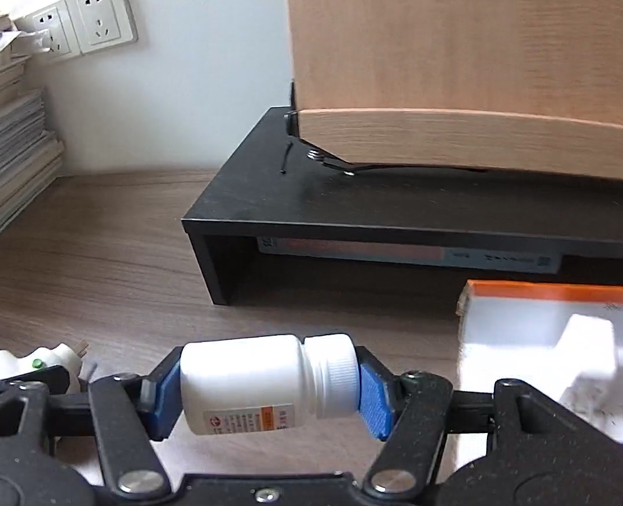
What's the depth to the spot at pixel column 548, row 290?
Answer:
22.1cm or so.
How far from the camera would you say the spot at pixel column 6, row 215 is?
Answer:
45.5cm.
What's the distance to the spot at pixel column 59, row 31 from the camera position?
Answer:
It's 41.5cm away.
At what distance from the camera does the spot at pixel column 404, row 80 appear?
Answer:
Approximately 25.9cm.
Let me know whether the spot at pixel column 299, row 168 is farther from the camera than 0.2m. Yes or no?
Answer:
Yes.
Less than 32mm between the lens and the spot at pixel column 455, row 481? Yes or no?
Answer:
No.
